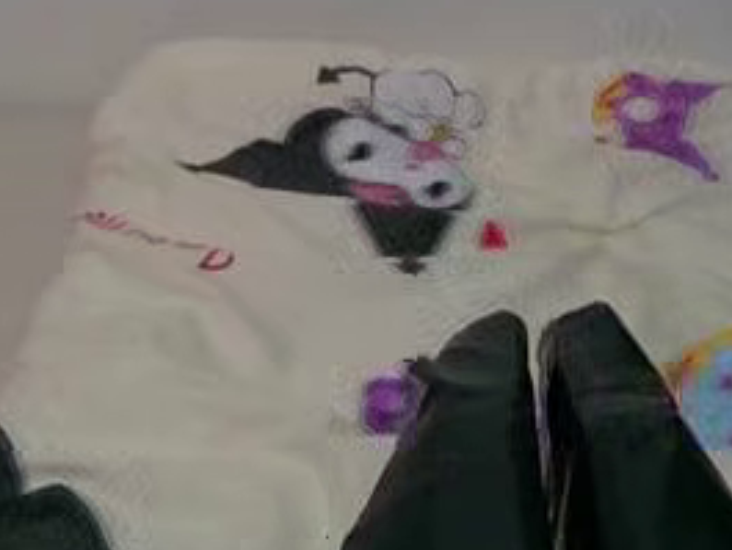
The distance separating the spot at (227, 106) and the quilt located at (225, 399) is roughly thirteen inches.
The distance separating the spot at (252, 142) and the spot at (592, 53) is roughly twelve inches.
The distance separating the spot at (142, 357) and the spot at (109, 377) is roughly one inch.
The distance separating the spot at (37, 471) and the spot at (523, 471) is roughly twenty-one inches.
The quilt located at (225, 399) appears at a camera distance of twenty-four inches.
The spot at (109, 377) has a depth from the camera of twenty-five inches.
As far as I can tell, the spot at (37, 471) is twenty-three inches from the camera.
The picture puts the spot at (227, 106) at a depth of thirty-five inches.
